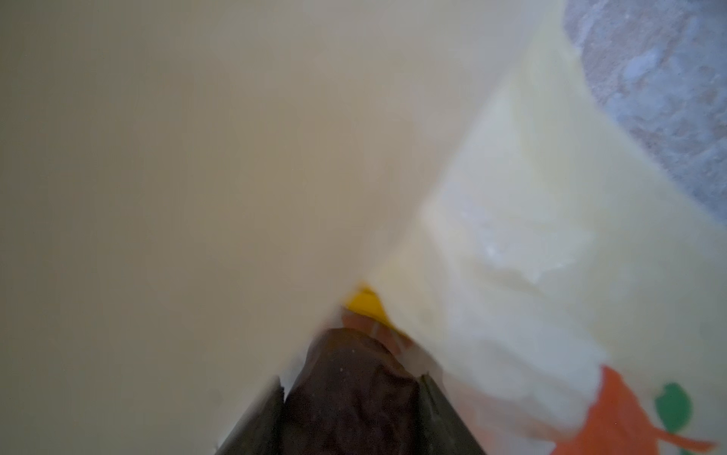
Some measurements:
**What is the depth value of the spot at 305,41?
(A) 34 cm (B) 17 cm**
B

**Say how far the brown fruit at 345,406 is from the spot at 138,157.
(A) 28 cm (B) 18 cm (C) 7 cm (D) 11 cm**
B

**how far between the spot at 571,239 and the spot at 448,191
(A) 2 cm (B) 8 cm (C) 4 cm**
B

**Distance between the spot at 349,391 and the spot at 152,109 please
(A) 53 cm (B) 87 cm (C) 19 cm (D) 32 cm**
C

